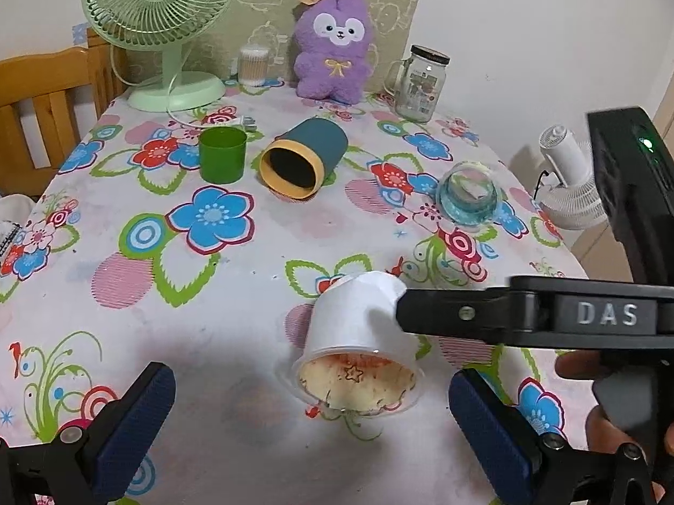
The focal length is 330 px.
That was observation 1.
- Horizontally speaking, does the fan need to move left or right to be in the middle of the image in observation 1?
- left
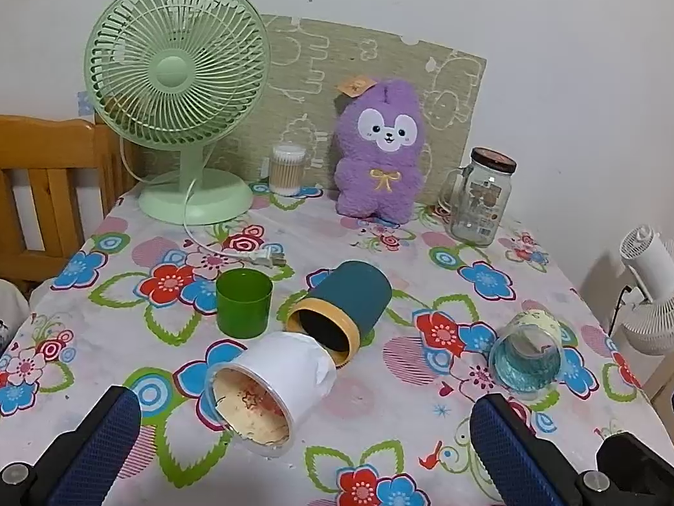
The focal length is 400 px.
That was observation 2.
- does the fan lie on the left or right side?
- left
